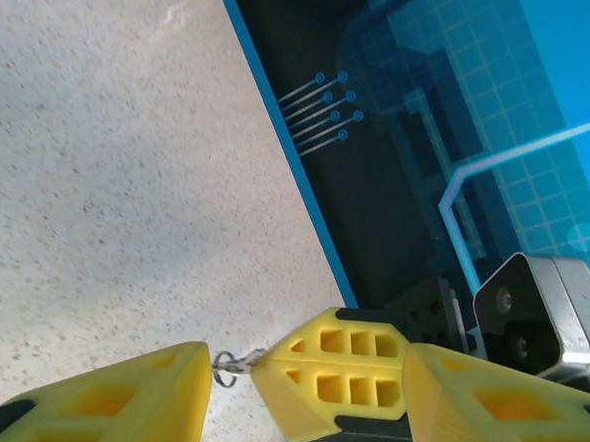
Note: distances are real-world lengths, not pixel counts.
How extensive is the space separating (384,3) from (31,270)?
2.024 feet

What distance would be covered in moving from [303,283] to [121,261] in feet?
0.999

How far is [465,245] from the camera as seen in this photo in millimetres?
643

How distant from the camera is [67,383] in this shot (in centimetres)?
7.0

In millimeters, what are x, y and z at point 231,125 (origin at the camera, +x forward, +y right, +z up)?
(575, -94, 141)

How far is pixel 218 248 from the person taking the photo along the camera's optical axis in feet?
1.539

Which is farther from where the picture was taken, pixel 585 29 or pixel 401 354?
pixel 585 29

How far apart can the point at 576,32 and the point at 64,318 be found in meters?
0.689

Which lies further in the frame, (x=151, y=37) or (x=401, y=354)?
(x=151, y=37)

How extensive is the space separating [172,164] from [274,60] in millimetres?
382

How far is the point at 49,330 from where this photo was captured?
290mm

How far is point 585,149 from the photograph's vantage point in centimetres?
54.0

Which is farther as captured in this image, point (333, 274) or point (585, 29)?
point (333, 274)

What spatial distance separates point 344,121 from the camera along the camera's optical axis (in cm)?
69.4

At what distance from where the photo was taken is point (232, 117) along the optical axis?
1.918 feet

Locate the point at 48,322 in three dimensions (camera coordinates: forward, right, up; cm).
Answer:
(29.1, -18.5, -7.6)

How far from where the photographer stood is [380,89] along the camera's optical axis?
653mm
